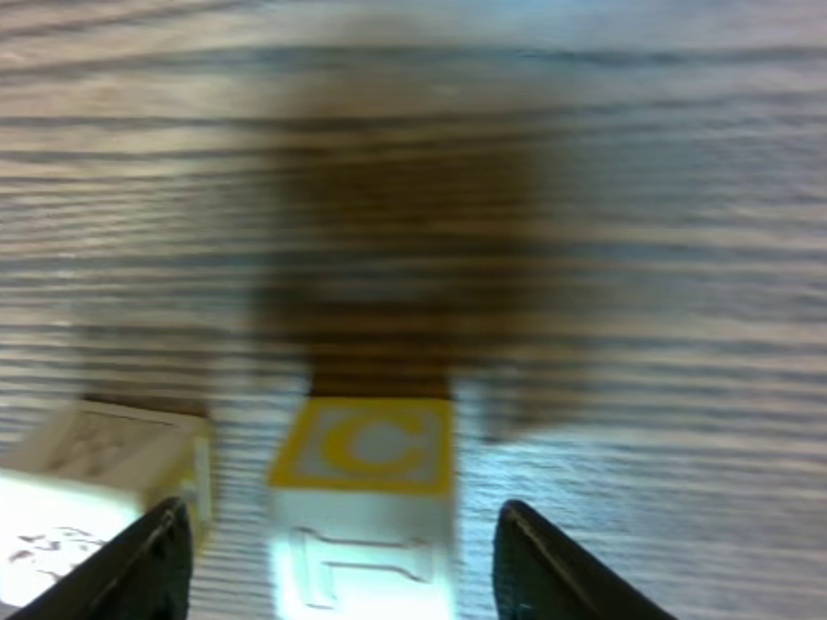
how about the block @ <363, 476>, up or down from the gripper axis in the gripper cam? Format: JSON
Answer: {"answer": "up"}
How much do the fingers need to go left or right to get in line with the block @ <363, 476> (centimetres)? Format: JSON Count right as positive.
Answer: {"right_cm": 0.4}
